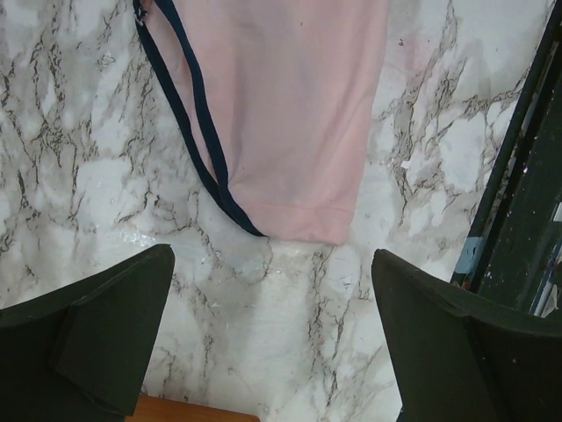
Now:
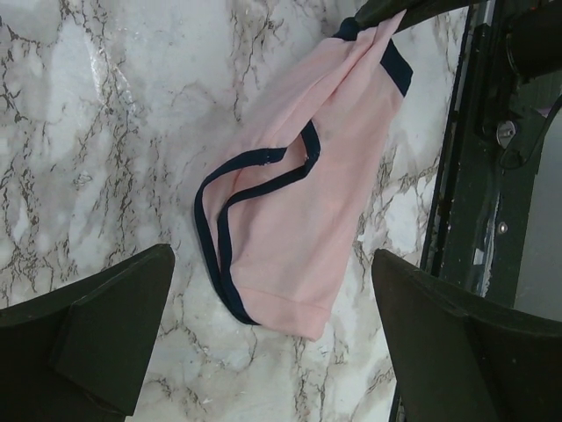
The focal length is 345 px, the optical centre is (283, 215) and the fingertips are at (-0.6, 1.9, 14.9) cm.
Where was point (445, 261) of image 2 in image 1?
[514, 210]
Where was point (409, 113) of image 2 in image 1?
[490, 18]
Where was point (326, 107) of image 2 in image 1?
out of view
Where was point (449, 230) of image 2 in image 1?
[524, 174]
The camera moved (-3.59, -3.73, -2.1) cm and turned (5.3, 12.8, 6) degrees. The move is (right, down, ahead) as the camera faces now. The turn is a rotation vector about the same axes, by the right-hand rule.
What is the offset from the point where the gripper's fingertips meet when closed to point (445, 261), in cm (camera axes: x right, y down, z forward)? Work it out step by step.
Match in image 1: (514, 210)
Lens distortion: small
Without the rotation = (514, 210) rotated by (-5.3, -12.8, -6) degrees = (416, 223)
Parallax in y = 223 − 261 = -38 px
Pixels from centre = 223 − 215 = 8 px
Depth = (focal length × move down − pixels from centre × move ahead) ÷ parallax = (345 × (-3.73) − 8 × (-2.1)) ÷ (-38) = (-1286.85 − (-16.8)) ÷ (-38) = -1270.05 ÷ (-38) = 33.4 cm
Right of the camera = (x − centre x) × depth ÷ focal length = (445 − 283) × 33.4 ÷ 345 = 15.7 cm
Down from the camera = (y − centre y) × depth ÷ focal length = (261 − 215) × 33.4 ÷ 345 = 4.5 cm
Offset = (right, down, depth) − fingertips = (15.7, 4.5, 33.4) − (-0.6, 1.9, 14.9) = (16.3, 2.6, 18.5) cm
Between the fingers? no
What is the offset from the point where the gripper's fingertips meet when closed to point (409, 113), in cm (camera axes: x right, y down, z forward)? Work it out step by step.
Match in image 1: (490, 18)
Lens distortion: small
Without the rotation = (490, 18) rotated by (-5.3, -12.8, -6) degrees = (373, 60)
Parallax in y = 60 − 113 = -53 px
Pixels from centre = 60 − 215 = -155 px
Depth = (focal length × move down − pixels from centre × move ahead) ÷ parallax = (345 × (-3.73) − (-155) × (-2.1)) ÷ (-53) = (-1286.85 − 325.5) ÷ (-53) = -1612.35 ÷ (-53) = 30.4 cm
Right of the camera = (x − centre x) × depth ÷ focal length = (409 − 283) × 30.4 ÷ 345 = 11.1 cm
Down from the camera = (y − centre y) × depth ÷ focal length = (113 − 215) × 30.4 ÷ 345 = -9.0 cm
Offset = (right, down, depth) − fingertips = (11.1, -9.0, 30.4) − (-0.6, 1.9, 14.9) = (11.7, -10.9, 15.5) cm
Between the fingers? no
